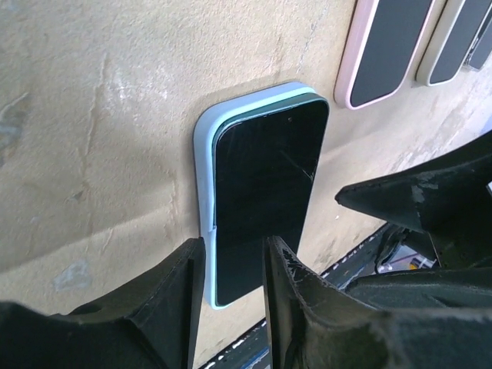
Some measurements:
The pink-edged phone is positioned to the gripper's right.
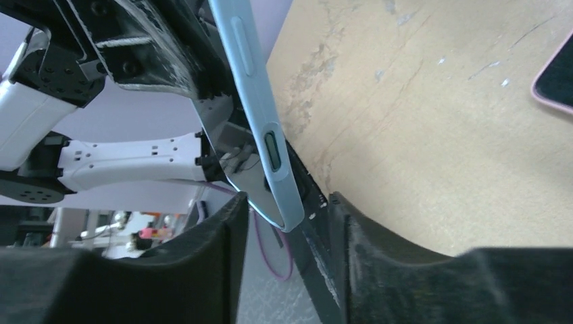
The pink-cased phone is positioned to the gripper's right.
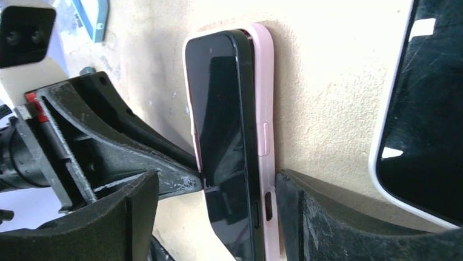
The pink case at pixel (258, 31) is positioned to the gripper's right.
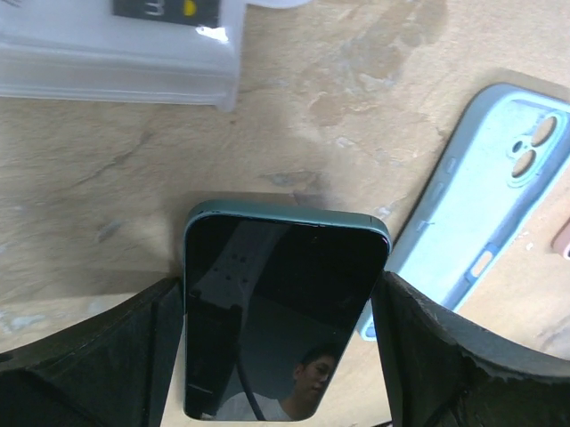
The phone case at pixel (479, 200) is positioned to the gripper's right.
